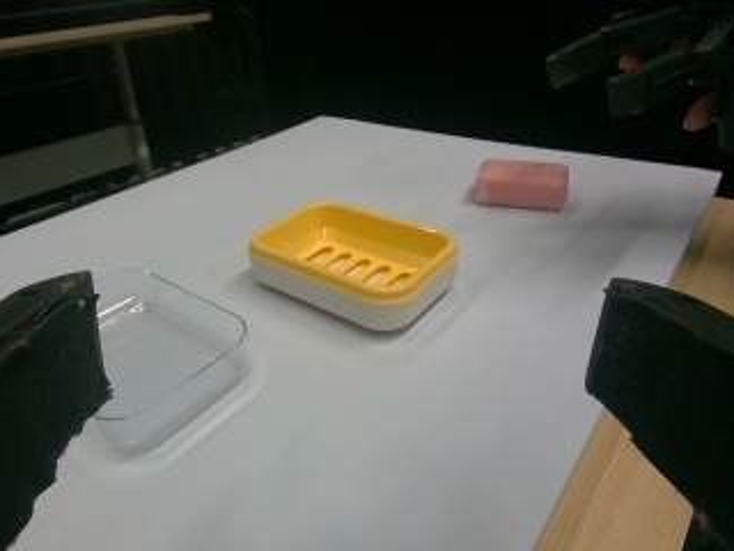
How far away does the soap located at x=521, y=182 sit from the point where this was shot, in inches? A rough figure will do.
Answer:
I'd estimate 17 inches.
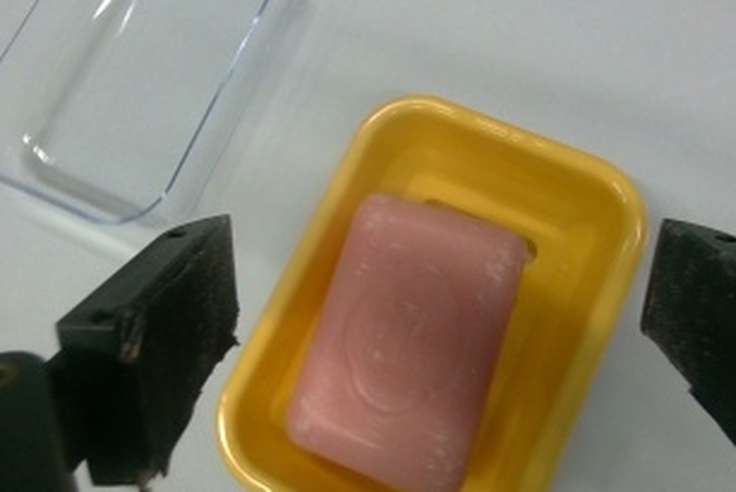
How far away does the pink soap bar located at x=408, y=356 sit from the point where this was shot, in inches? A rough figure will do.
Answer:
I'd estimate 6 inches.
